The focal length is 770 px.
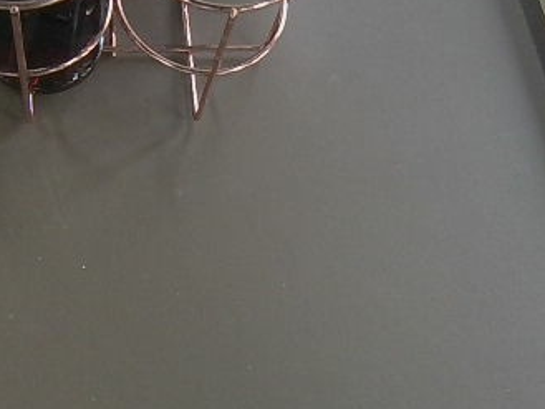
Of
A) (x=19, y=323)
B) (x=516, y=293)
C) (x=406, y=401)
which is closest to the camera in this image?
(x=19, y=323)

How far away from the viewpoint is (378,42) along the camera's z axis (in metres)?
0.472

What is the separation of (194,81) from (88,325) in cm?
14.7

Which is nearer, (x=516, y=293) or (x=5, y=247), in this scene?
(x=5, y=247)

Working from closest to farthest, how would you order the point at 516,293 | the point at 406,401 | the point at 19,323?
the point at 19,323
the point at 406,401
the point at 516,293

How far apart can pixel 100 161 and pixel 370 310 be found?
16.6 centimetres

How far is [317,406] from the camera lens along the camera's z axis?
39.7 cm

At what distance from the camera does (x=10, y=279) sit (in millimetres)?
378

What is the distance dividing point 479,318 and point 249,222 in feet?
0.462

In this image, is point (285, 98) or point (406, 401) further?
point (285, 98)

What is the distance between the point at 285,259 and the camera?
0.417 meters

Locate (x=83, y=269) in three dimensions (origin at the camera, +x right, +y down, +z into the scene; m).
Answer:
(-0.096, 0.033, 0.389)

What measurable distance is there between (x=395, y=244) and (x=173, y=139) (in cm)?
13.7

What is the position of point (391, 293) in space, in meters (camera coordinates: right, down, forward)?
(0.066, 0.049, 0.426)

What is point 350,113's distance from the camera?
0.453 m

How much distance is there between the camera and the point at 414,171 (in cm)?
45.2

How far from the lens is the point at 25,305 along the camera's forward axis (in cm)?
37.6

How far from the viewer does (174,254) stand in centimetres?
40.2

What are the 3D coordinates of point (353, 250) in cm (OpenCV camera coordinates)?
(4.5, 2.6, 42.8)

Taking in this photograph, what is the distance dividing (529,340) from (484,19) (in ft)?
0.671

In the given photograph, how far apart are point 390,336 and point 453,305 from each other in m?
0.043

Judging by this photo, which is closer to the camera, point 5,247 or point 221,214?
point 5,247

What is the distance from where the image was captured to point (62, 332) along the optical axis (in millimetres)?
377
